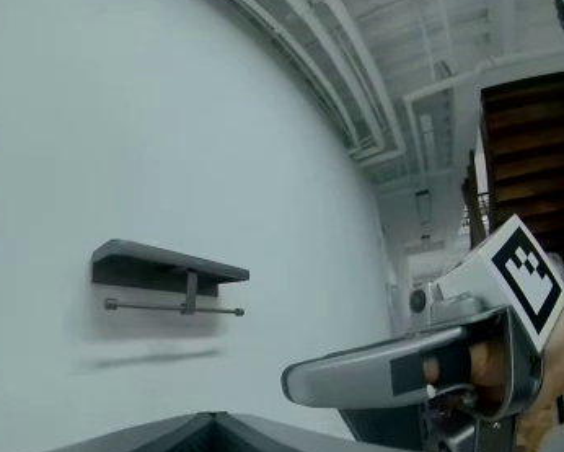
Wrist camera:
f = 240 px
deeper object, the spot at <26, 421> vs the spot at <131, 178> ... spot at <131, 178>
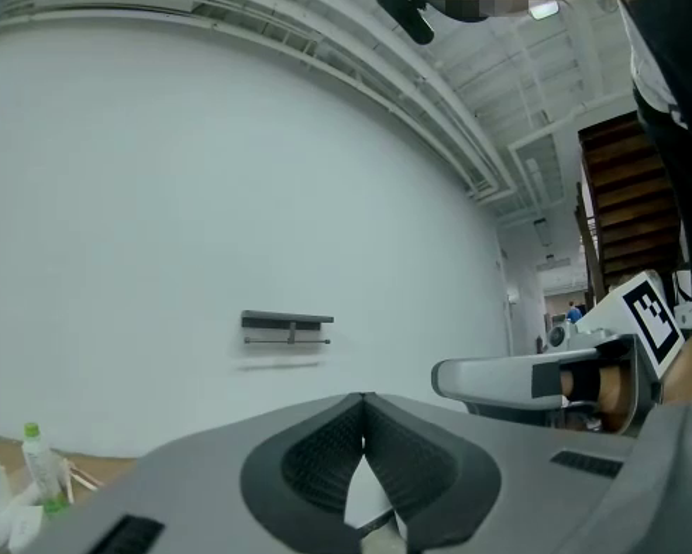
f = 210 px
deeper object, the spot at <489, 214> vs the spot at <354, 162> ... spot at <489, 214>
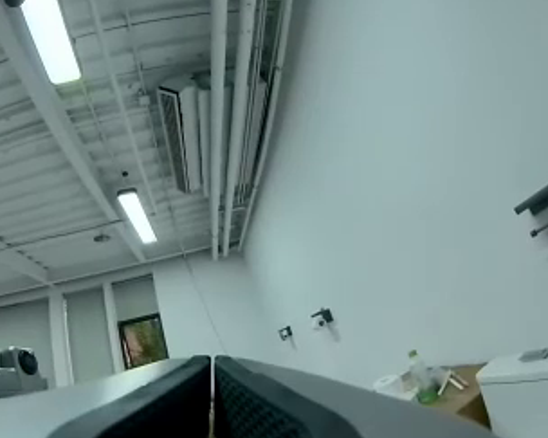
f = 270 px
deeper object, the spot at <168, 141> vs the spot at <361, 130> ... spot at <168, 141>
